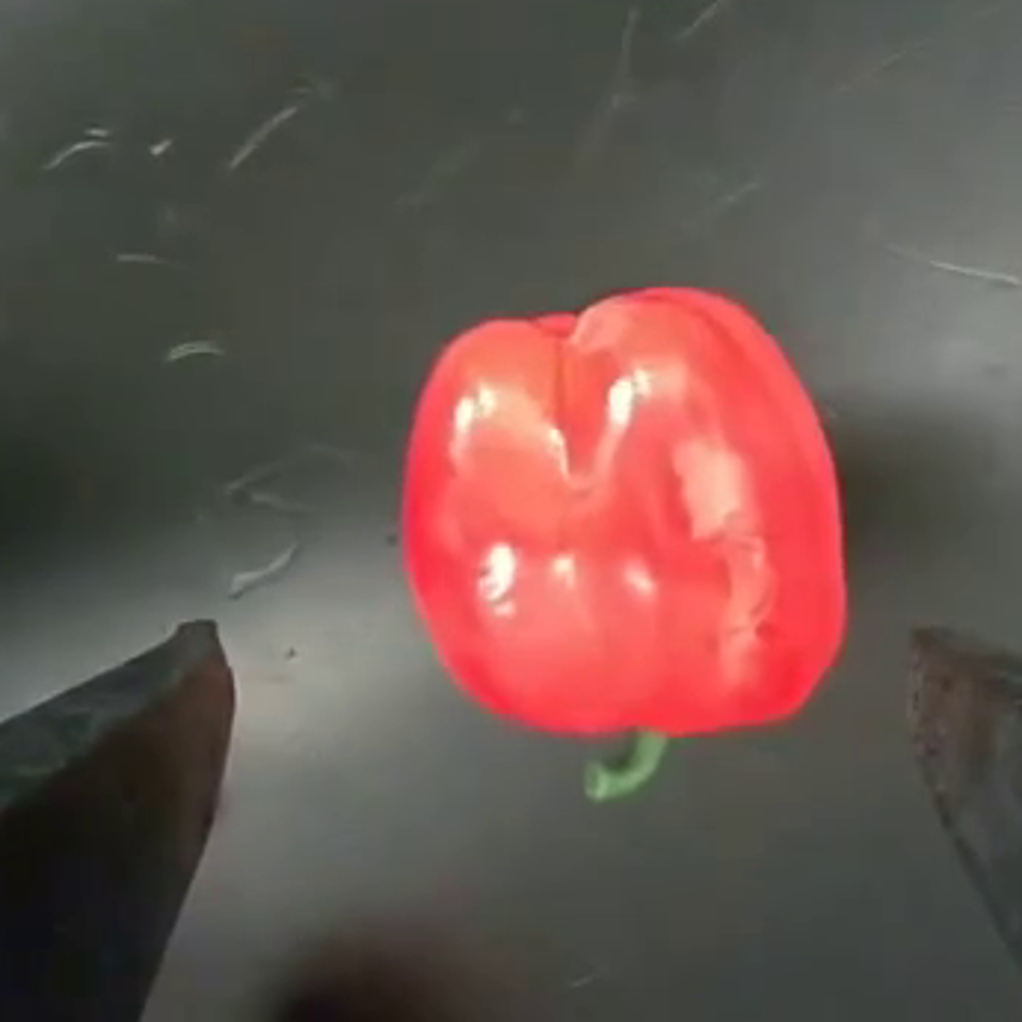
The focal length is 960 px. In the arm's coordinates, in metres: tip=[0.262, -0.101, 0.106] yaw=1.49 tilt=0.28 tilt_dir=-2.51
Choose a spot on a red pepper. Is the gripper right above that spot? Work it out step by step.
Red pepper: pixel (626, 513)
Where the gripper would land: (603, 582)
Gap right in the image ≈ 0.003 m
Gap up in the image ≈ 0.011 m
Image right, in the arm's axes = (cos(yaw), sin(yaw)) = (cos(1.49), sin(1.49)) = (0.081, 0.997)
Image up, in the arm's axes = (-sin(yaw), cos(yaw)) = (-0.997, 0.081)
Move = gap right × image right + gap up × image up = 0.003 × (0.081, 0.997) + 0.011 × (-0.997, 0.081) = (-0.011, 0.004) m
Goal = tip + move = (0.262, -0.101) + (-0.011, 0.004) = (0.251, -0.097) m
Length of the move = √((-0.011)² + 0.004²) = 0.012 m
Lined up (within 0.02 m)? 0.012 < 0.02, so yes
